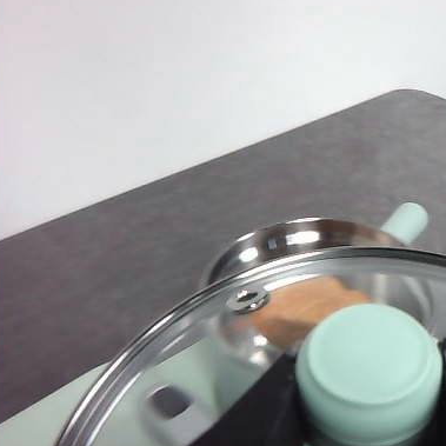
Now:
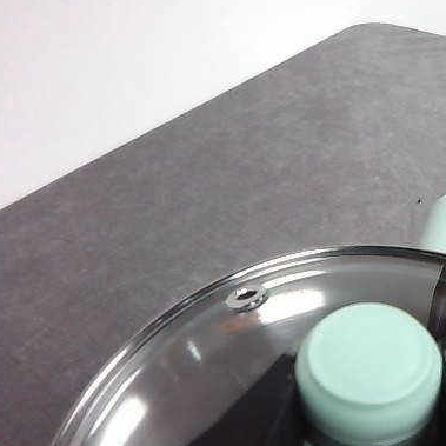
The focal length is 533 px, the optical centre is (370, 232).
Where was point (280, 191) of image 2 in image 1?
[319, 198]
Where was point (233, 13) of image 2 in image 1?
[307, 75]
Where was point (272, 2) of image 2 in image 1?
[335, 69]
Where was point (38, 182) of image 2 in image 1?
[166, 172]
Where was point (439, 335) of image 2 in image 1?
moved
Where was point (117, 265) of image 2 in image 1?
[212, 227]
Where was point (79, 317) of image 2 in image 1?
[188, 251]
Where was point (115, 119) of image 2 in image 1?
[219, 138]
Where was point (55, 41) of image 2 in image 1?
[194, 85]
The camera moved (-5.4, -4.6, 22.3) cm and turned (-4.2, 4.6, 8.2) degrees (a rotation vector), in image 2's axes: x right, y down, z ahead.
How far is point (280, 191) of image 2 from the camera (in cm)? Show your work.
Match in image 1: (319, 198)
Lens distortion: small
Corrected for the turn = (319, 198) rotated by (4.2, -4.6, -8.2) degrees = (268, 169)
Shift in y = 169 − 191 = -22 px
Pixels from centre = 169 − 232 = -63 px
Depth = (focal length × move down − pixels from centre × move ahead) / shift = (533 × (-4.6) − (-63) × 22.3) / (-22) = (-2451.8 − (-1404.9)) / (-22) = -1046.9 / (-22) = 47.6 cm
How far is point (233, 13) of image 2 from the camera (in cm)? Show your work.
Match in image 1: (307, 75)
Lens distortion: small
Corrected for the turn = (307, 75) rotated by (4.2, -4.6, -8.2) degrees = (236, 43)
Shift in y = 43 − 13 = 30 px
Pixels from centre = 43 − 232 = -189 px
Depth = (focal length × move down − pixels from centre × move ahead) / shift = (533 × (-4.6) − (-189) × 22.3) / 30 = (-2451.8 − (-4214.7)) / 30 = 1762.9 / 30 = 58.8 cm
